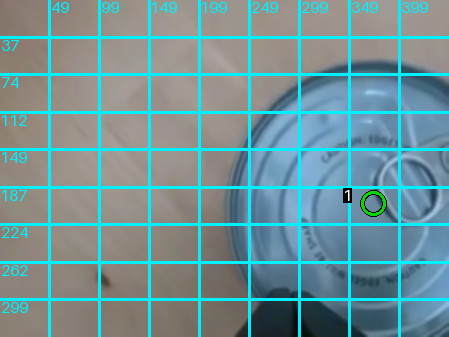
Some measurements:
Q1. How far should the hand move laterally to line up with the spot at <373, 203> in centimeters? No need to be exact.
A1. 3cm to the right

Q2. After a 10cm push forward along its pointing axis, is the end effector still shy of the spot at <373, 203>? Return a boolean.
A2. false

